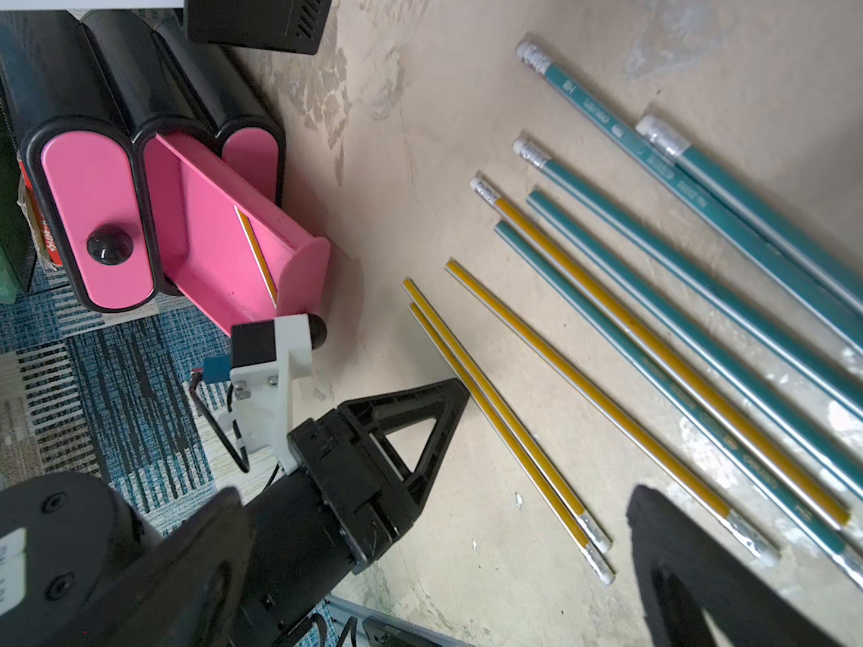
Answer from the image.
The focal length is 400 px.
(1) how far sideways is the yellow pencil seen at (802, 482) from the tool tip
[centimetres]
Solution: Best guess: 12.4 cm to the right.
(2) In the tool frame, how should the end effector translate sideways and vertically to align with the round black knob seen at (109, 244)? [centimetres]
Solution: You'd move 27.6 cm to the left and 3.1 cm down.
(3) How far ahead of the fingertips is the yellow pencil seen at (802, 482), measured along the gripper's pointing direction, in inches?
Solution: Approximately 1.3 in.
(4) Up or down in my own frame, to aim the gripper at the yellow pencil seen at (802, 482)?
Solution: In the gripper's frame, pointing straight at the yellow pencil seen at (802, 482) requires the gripper to move down.
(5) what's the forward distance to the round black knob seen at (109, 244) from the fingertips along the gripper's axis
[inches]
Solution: Something like 9.8 in.
